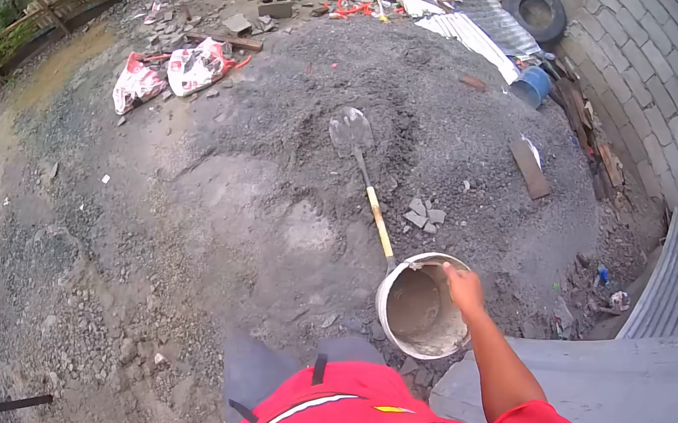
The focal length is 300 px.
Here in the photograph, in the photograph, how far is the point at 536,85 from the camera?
176.0 cm

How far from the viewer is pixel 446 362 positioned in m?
1.25

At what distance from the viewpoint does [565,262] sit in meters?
1.51

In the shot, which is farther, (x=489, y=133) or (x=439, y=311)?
(x=489, y=133)

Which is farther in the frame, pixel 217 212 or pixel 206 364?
pixel 217 212

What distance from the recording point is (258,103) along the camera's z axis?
5.749 ft

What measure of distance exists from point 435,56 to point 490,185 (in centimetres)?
96.3

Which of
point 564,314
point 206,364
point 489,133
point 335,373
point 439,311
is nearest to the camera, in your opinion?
point 335,373

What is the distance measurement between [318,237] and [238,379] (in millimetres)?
1031

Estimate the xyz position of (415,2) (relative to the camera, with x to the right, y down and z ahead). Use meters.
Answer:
(0.654, -1.697, 1.965)

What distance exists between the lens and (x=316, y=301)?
139.8 cm

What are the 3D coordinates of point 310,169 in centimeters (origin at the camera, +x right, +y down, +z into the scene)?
(-14.7, -22.2, 160.0)

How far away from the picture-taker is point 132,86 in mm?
1507

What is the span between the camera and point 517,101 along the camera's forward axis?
182.3 centimetres

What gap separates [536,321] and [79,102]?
3291 mm

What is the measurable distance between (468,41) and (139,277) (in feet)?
9.53

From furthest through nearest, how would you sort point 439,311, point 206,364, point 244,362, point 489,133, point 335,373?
point 489,133, point 206,364, point 439,311, point 244,362, point 335,373

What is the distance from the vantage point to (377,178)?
1.53m

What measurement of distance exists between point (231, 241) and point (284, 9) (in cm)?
180.3

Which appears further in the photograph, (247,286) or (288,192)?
(288,192)

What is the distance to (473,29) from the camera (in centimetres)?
203.2

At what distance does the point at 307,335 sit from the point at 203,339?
51.1cm

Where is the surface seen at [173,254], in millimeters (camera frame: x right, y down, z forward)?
(-854, 209, 1393)
